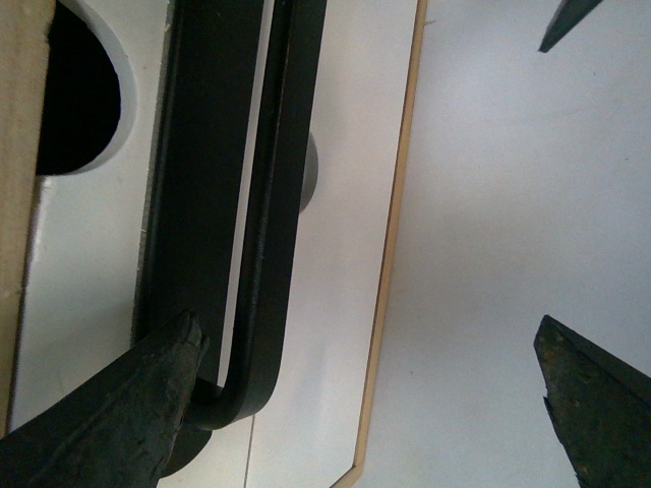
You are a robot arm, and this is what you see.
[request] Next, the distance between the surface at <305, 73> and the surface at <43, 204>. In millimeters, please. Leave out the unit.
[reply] 69
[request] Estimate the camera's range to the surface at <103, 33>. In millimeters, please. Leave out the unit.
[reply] 92
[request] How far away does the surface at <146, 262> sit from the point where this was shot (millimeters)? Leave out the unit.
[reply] 100
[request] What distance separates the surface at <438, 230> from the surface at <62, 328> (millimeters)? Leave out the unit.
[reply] 218
